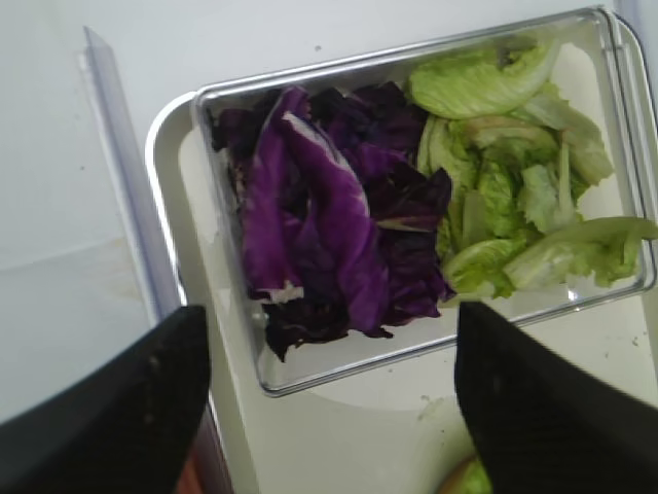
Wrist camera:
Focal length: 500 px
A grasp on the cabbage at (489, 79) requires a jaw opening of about 3.2 cm.
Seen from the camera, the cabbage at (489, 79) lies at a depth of 24.8 cm.
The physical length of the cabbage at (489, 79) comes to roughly 7.4 cm.
